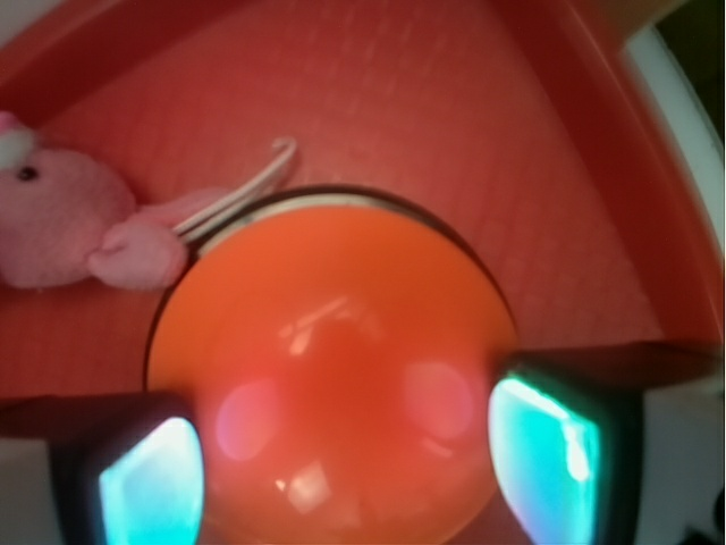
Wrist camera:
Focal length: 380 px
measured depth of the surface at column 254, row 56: 9.8 cm.
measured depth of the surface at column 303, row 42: 9.9 cm.
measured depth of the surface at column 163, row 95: 9.6 cm.
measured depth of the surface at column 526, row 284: 10.4 cm.
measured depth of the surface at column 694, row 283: 9.5 cm.
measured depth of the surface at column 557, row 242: 10.5 cm.
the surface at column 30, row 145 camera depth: 6.8 cm.
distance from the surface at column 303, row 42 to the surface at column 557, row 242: 9.0 cm.
